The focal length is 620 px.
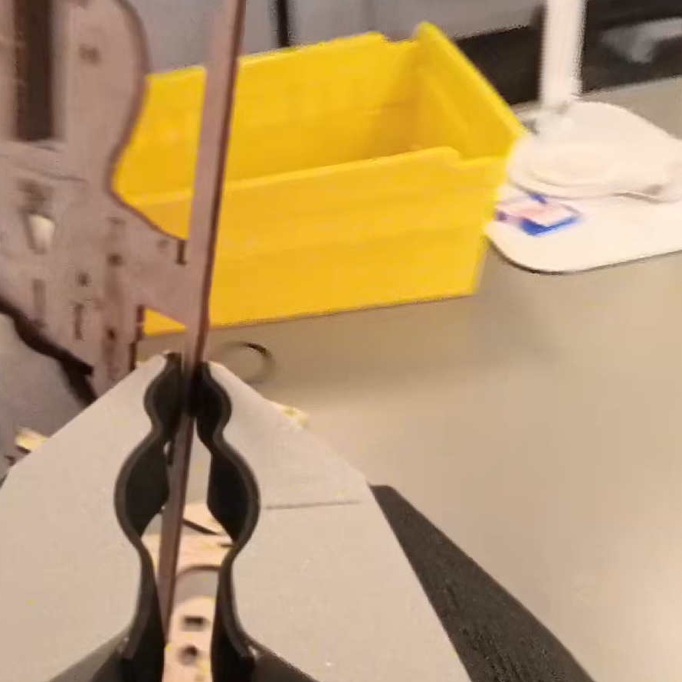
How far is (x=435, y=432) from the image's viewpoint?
1.113 ft

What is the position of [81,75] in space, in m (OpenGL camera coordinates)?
(-0.054, 0.055, -0.127)

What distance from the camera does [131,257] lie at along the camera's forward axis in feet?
0.44

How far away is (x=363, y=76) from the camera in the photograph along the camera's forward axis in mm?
521

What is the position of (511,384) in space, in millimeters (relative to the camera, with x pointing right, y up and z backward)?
(87, -26, -367)

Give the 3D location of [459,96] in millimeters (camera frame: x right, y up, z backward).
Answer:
(68, 154, -453)

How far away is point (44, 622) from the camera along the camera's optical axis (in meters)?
0.06

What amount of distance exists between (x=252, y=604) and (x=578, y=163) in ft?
1.74

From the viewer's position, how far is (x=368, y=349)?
0.40 metres

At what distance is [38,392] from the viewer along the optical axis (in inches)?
5.86

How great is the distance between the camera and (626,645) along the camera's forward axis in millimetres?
252

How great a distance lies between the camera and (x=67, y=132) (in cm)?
13.3

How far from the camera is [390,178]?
13.97 inches
